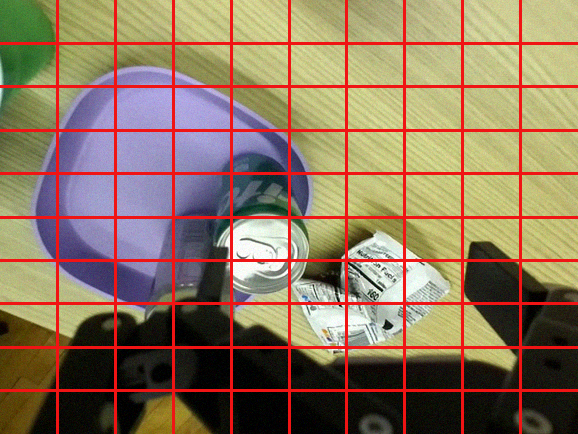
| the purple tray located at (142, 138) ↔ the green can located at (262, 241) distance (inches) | 5 |
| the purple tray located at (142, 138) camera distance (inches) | 13 |
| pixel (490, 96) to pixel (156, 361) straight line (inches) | 13 |
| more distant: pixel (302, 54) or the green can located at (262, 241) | pixel (302, 54) |
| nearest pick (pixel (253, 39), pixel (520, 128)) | pixel (253, 39) |
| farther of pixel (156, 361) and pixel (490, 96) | pixel (490, 96) |
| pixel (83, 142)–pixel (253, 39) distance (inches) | 6 |
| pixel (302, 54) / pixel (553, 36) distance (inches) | 7 |
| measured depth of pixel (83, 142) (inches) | 12 |
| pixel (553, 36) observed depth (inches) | 13 |
